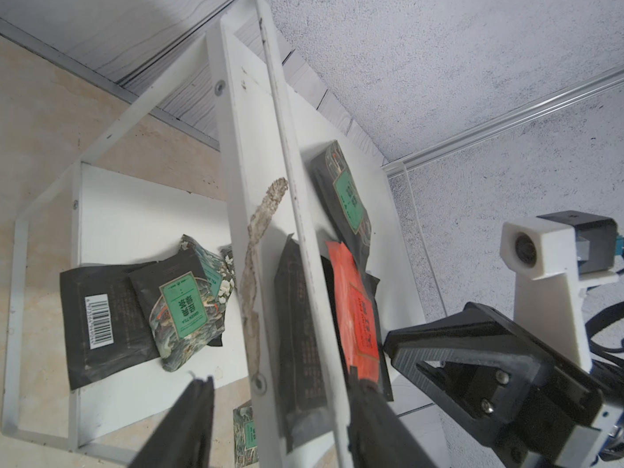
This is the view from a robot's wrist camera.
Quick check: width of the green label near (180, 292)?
Around 3.1 cm across.
